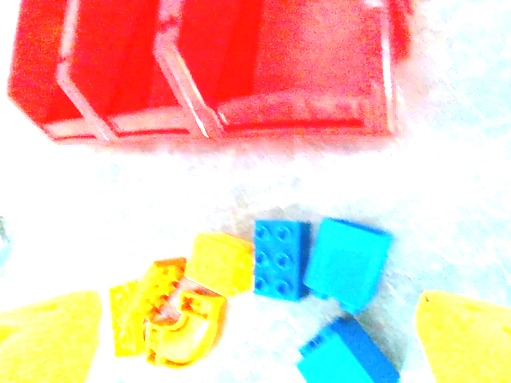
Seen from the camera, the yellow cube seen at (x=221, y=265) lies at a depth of 20.2 cm.
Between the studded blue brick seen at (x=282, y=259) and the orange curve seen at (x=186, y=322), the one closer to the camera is the studded blue brick.
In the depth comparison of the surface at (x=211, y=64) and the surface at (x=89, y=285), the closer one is the surface at (x=211, y=64).
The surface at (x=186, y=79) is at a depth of 18.6 cm.
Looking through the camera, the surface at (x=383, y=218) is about 18.1 cm away.
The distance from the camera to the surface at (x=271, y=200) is 22.3 cm.
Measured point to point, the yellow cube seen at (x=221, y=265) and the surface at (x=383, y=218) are 10.4 cm apart.
